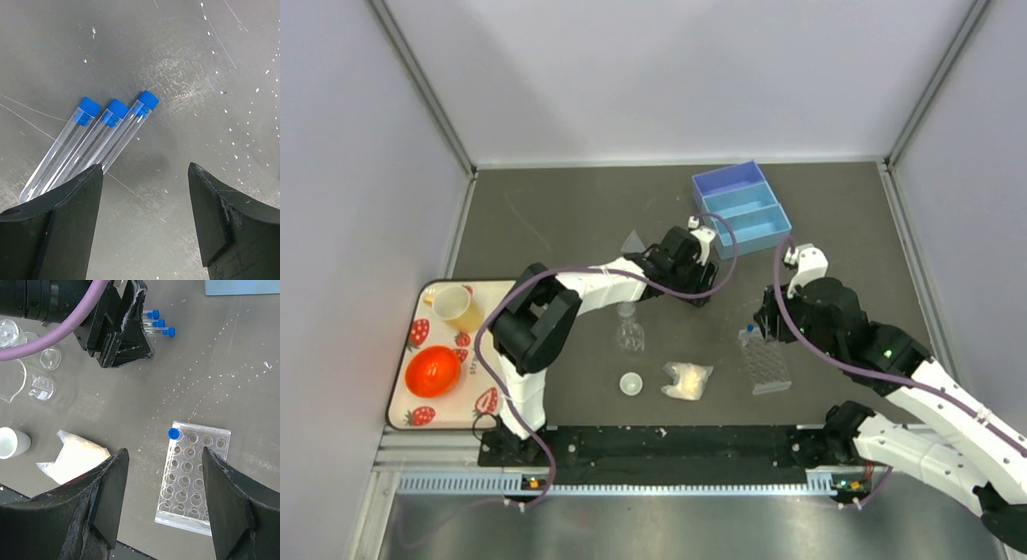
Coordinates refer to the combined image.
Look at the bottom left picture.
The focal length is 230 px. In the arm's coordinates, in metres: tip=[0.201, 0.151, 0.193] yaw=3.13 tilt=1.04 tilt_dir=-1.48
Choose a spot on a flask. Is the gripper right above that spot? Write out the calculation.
Flask: pixel (7, 332)
Where the gripper would land: (188, 456)
Offset right in the image ≈ -0.228 m
Offset up in the image ≈ 0.156 m
Image right, in the arm's axes = (cos(yaw), sin(yaw)) = (cos(3.13), sin(3.13)) = (-1.000, 0.012)
Image up, in the arm's axes = (-sin(yaw), cos(yaw)) = (-0.012, -1.000)
Move = offset right × image right + offset up × image up = -0.228 × (-1.000, 0.012) + 0.156 × (-0.012, -1.000) = (0.226, -0.159) m
Target = tip + move = (0.201, 0.151) + (0.226, -0.159) = (0.427, -0.008) m
Distance to move = √(0.226² + (-0.159)²) = 0.276 m
Lined up (within 0.02 m)? 0.276 ≥ 0.02, so no
